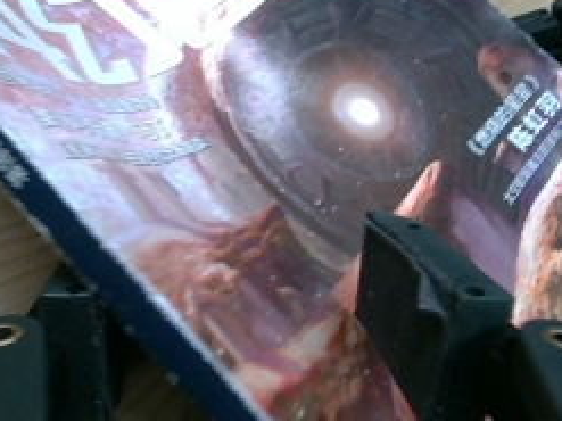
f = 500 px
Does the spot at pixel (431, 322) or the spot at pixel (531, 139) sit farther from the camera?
the spot at pixel (531, 139)
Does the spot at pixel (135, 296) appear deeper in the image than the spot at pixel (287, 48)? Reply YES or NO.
NO
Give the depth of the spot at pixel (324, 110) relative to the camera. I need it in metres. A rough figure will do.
0.15 meters
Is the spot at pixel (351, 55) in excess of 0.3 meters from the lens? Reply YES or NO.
NO
